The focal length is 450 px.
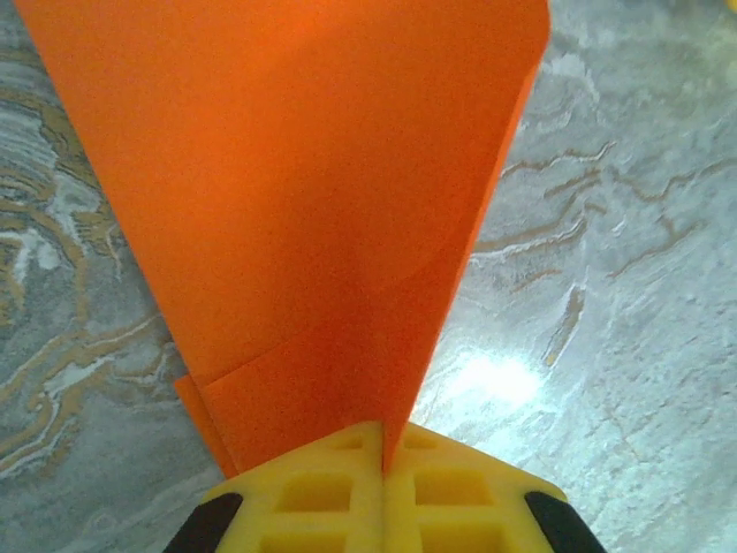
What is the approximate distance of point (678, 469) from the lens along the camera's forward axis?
0.138 m

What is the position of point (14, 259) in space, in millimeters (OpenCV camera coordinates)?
(-63, -3, 78)

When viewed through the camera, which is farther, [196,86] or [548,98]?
[548,98]

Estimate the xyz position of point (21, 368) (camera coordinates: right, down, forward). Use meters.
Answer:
(-0.062, 0.016, 0.078)

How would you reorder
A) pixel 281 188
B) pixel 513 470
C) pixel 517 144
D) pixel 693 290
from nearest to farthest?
pixel 513 470 < pixel 281 188 < pixel 517 144 < pixel 693 290

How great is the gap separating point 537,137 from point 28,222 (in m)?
0.118

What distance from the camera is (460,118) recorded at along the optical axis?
103mm

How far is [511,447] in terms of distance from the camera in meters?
0.115

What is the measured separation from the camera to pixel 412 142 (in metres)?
0.099

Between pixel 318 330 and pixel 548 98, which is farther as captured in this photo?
pixel 548 98

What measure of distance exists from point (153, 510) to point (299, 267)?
54 millimetres

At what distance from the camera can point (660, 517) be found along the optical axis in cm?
13.4

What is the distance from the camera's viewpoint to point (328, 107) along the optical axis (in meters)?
0.094

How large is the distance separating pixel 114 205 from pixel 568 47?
125 millimetres

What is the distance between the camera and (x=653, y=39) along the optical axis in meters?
0.143

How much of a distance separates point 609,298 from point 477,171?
0.198 feet

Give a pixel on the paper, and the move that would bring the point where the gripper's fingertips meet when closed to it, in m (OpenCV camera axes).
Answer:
(310, 196), offset (-0.014, -0.052, 0.000)

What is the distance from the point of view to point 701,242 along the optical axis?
14.7 cm
